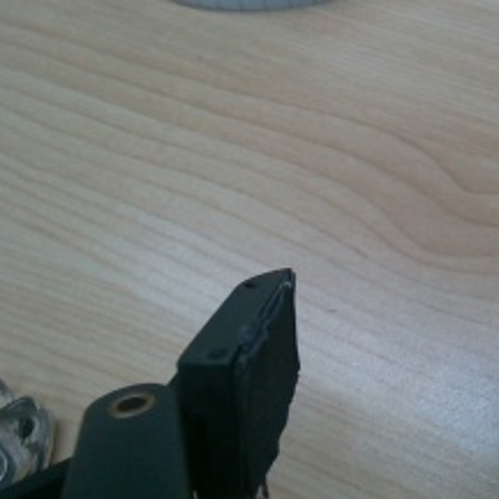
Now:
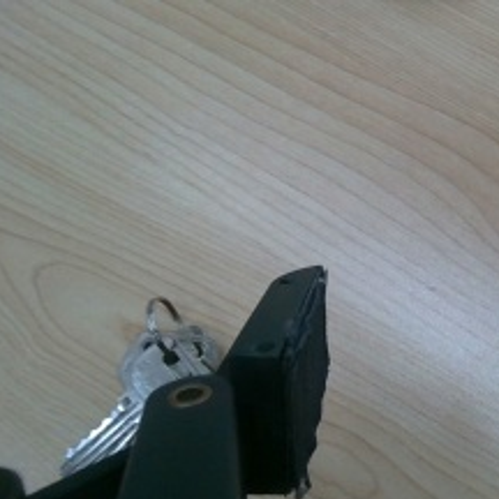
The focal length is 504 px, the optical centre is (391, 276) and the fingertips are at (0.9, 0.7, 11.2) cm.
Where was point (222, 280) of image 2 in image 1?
[70, 336]
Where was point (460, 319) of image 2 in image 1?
[369, 344]
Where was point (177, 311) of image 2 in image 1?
[3, 381]
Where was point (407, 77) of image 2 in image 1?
[292, 86]
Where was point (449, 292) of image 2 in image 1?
[353, 312]
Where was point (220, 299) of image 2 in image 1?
[66, 360]
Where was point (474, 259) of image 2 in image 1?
[381, 269]
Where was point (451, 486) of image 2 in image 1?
out of view
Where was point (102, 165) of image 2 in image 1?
out of view
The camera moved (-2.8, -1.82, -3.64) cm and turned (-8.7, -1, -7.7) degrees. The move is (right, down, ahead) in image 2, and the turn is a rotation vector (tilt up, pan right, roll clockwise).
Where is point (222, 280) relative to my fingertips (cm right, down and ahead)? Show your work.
Same point in image 1: (70, 336)
Lens distortion: small
With the camera's turn undone = (70, 336) rotated by (8.7, 1, 7.7) degrees = (82, 217)
Shift in x = 82 − 222 = -140 px
Pixels from centre = 82 − 391 = -309 px
Depth = (focal length × move right − pixels from centre × move ahead) ÷ shift = (504 × (-2.8) − (-309) × (-3.64)) ÷ (-140) = (-1411.2 − 1124.76) ÷ (-140) = -2535.96 ÷ (-140) = 18.1 cm
Right of the camera = (x − centre x) × depth ÷ focal length = (222 − 391) × 18.1 ÷ 504 = -6.1 cm
Down from the camera = (y − centre y) × depth ÷ focal length = (280 − 276) × 18.1 ÷ 504 = 0.1 cm
From the fingertips = (right, down, depth) − fingertips = (-6.1, 0.1, 18.1) − (0.9, 0.7, 11.2) = (-7.0, -0.6, 6.9) cm
Between the fingers? no
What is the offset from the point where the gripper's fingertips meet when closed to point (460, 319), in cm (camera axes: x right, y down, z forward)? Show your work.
Same point in image 1: (369, 344)
Lens distortion: small
With the camera's turn undone = (369, 344) rotated by (8.7, 1, 7.7) degrees = (374, 264)
Shift in x = 374 − 460 = -86 px
Pixels from centre = 374 − 391 = -17 px
Depth = (focal length × move right − pixels from centre × move ahead) ÷ shift = (504 × (-2.8) − (-17) × (-3.64)) ÷ (-86) = (-1411.2 − 61.88) ÷ (-86) = -1473.08 ÷ (-86) = 17.1 cm
Right of the camera = (x − centre x) × depth ÷ focal length = (460 − 391) × 17.1 ÷ 504 = 2.3 cm
Down from the camera = (y − centre y) × depth ÷ focal length = (319 − 276) × 17.1 ÷ 504 = 1.5 cm
From the fingertips = (right, down, depth) − fingertips = (2.3, 1.5, 17.1) − (0.9, 0.7, 11.2) = (1.4, 0.8, 5.9) cm
Between the fingers? no
